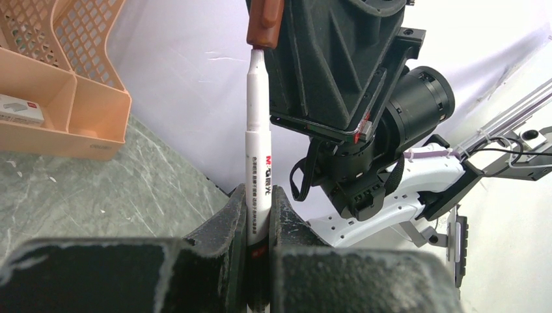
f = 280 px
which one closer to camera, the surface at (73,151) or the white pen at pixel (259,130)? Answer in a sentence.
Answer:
Looking at the surface at (73,151) and the white pen at pixel (259,130), what sits nearer the lens is the white pen at pixel (259,130).
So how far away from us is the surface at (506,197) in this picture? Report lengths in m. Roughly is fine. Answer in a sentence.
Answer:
Looking through the camera, the surface at (506,197) is about 1.05 meters away.
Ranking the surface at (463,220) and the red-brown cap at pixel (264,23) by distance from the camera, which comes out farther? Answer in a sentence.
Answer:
Looking at the surface at (463,220) and the red-brown cap at pixel (264,23), the one further back is the surface at (463,220).
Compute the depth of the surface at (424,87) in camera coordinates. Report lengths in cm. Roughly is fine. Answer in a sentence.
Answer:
The distance from the camera to the surface at (424,87) is 24 centimeters.
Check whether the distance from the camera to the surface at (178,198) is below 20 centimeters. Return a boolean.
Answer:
False
